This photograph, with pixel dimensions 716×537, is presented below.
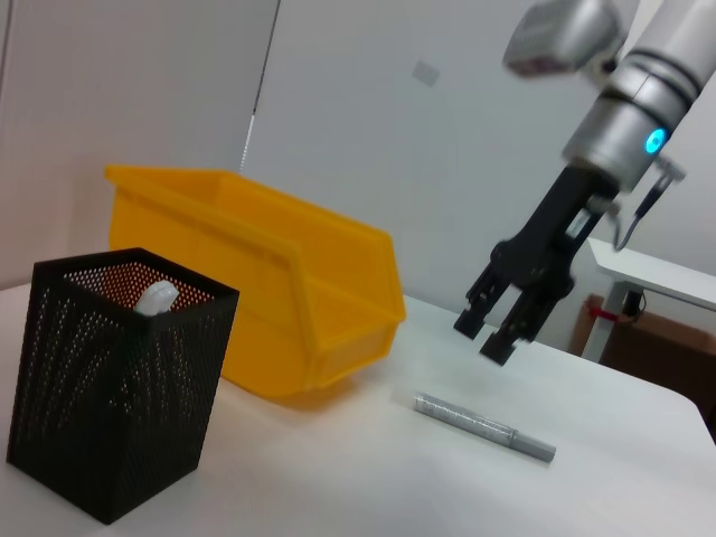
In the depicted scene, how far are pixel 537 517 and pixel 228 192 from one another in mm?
376

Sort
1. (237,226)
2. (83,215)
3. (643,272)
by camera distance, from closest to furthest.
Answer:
(237,226), (83,215), (643,272)

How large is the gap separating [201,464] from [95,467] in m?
0.082

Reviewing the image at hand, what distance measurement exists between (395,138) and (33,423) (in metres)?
0.598

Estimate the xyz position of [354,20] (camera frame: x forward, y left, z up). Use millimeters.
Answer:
(832, -4, 305)

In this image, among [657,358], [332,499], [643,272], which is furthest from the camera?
[657,358]

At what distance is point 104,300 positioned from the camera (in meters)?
0.308

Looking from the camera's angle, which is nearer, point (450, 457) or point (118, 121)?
point (450, 457)

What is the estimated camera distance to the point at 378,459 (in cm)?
45.9

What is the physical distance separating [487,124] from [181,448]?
1.902 feet

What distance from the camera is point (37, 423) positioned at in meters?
0.340

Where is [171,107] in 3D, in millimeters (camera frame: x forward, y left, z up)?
(707, 184, 169)

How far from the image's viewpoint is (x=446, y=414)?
1.776 feet

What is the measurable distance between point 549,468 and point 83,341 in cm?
35.4

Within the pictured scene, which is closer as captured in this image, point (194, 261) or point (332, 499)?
point (332, 499)

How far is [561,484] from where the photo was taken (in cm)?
49.3

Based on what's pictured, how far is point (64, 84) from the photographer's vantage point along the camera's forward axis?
555 mm

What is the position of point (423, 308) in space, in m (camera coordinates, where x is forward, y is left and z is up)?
(0.815, -0.087, -0.044)

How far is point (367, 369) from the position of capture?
1.953 feet

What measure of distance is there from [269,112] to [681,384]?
203.4 centimetres

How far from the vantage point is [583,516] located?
18.13 inches

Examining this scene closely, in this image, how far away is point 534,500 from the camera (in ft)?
1.519

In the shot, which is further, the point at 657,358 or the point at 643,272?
the point at 657,358
